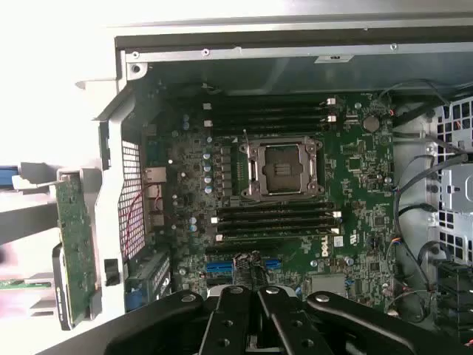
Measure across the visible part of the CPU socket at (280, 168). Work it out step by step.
Physical size ≈ 8.3 cm
Edge pixels: (249, 170), (316, 167)
Size in the image = sqrt((316 - 249)^2 + (170 - 167)^2) = 67 px
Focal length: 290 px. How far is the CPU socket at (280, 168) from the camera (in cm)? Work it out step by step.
Depth = focal length * physical size / size in the image = 290 * 8.3 / 67 = 35.9 cm
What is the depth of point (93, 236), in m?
0.374
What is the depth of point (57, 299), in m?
0.296
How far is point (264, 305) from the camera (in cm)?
9.8
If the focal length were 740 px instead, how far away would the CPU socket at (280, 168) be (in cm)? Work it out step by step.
Depth = focal length * physical size / size in the image = 740 * 8.3 / 67 = 91.7 cm
